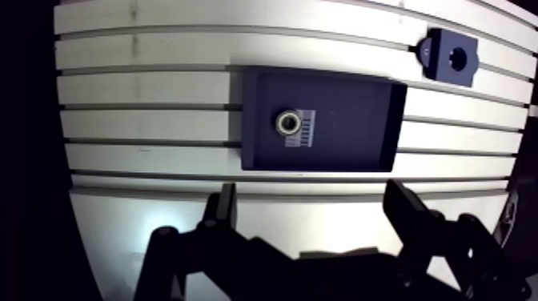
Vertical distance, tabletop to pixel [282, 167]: 17 millimetres.
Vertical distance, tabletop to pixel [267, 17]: 0 millimetres.
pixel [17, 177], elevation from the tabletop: 55 millimetres.
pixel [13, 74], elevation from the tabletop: 22 millimetres.
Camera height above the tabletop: 382 millimetres.
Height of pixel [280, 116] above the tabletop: 16 millimetres.
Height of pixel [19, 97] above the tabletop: 21 millimetres.
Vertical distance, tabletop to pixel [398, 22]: 0 millimetres.
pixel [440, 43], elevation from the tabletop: 26 millimetres.
